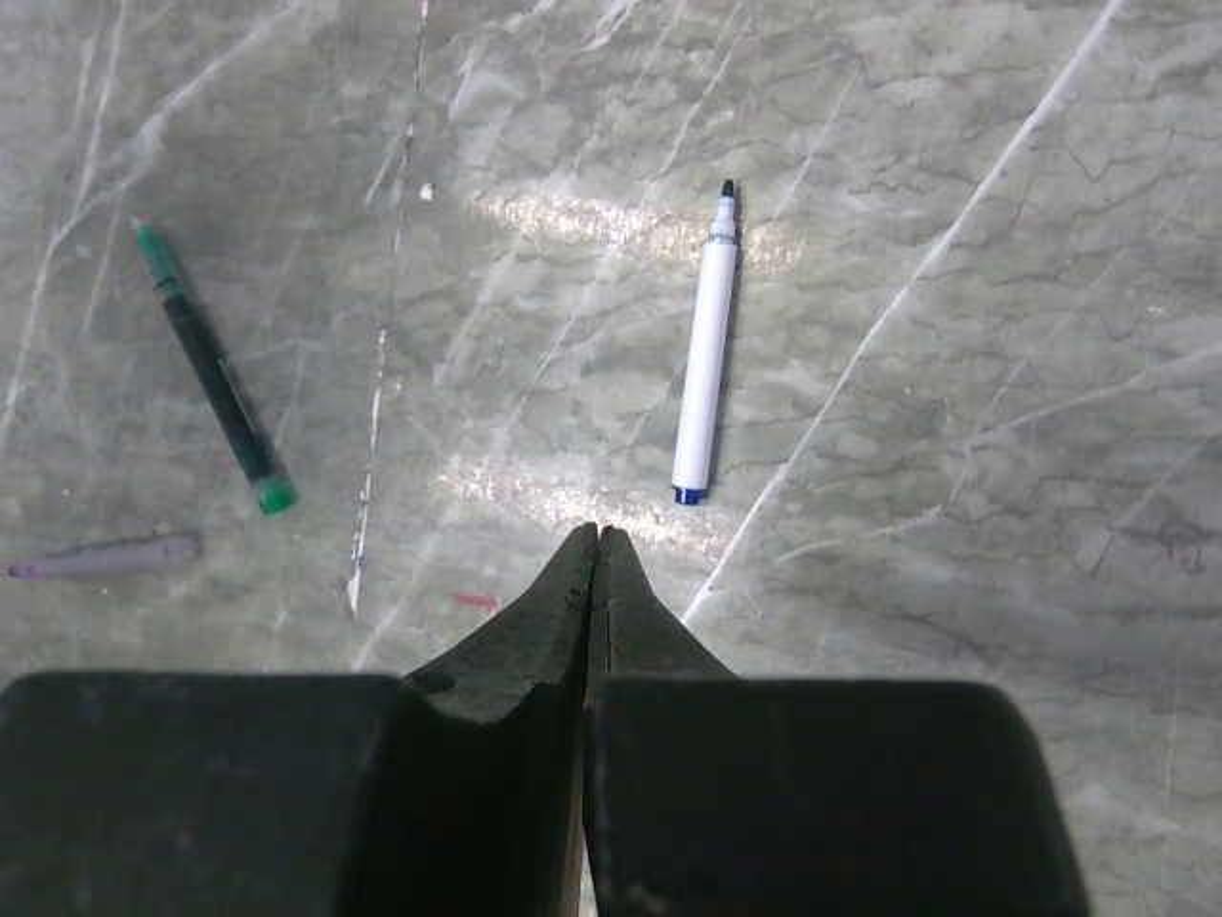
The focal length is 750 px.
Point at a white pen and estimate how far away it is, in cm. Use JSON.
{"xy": [715, 287], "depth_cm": 20.0}
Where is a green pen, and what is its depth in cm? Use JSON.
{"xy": [197, 339], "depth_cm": 26.6}
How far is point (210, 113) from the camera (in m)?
0.260
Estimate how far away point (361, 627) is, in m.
0.262
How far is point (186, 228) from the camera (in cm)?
27.0
